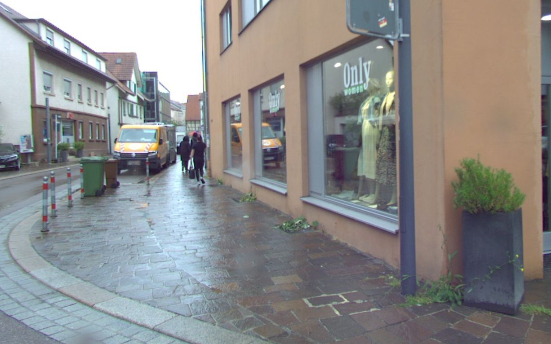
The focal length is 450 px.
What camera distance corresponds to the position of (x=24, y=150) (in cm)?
2660

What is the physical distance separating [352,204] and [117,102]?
4444 centimetres

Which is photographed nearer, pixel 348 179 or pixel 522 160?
pixel 522 160

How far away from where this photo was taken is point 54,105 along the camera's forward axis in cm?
2970

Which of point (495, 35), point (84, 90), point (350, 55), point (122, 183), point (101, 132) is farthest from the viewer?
point (101, 132)

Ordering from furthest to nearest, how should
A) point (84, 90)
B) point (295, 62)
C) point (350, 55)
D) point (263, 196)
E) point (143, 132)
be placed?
point (84, 90), point (143, 132), point (263, 196), point (295, 62), point (350, 55)

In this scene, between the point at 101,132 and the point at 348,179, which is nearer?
the point at 348,179

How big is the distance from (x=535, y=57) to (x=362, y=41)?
6.96ft

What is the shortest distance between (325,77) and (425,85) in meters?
2.86

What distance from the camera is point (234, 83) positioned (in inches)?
497

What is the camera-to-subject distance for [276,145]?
1232 cm

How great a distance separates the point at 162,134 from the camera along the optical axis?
2295 cm

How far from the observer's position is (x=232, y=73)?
42.4ft

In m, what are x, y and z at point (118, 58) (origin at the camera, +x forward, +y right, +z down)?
(51.77, -18.25, -12.90)

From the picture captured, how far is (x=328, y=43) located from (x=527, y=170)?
3.21m

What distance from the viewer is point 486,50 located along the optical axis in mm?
3997

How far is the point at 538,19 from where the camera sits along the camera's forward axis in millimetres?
4137

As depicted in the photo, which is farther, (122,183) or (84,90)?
(84,90)

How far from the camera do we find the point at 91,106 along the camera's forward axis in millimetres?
37551

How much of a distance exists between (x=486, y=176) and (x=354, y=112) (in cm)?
391

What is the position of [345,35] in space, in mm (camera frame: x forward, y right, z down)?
(5768, 924, -1739)

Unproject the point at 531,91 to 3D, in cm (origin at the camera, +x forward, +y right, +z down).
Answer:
(419, 244, -74)

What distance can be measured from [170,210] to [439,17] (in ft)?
24.0
